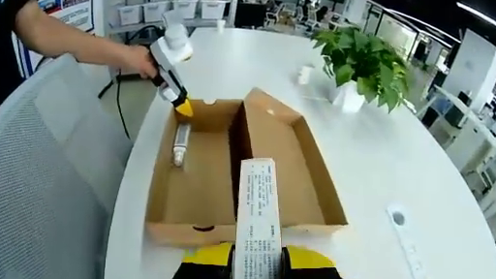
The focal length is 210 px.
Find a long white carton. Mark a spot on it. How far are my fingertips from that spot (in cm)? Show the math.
Where the fingertips would meet: at (276, 233), depth ≈ 12.8 cm
Long white carton: at (258, 230), depth ≈ 11.7 cm
Ahead = object depth - fingertip depth = 11.7 - 12.8 = -1.1 cm
Right of the fingertips ≈ -1.2 cm
Down from the fingertips ≈ -0.7 cm
Straight-line distance = √(ahead² + right² + down²) = √((-1.1)² + (-1.2)² + (-0.7)²) = 1.8 cm
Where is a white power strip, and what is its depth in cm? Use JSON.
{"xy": [398, 214], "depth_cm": 39.0}
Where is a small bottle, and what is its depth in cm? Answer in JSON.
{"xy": [183, 132], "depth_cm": 42.5}
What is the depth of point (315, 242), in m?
0.325
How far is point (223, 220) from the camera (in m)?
0.329
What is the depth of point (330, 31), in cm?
58.7
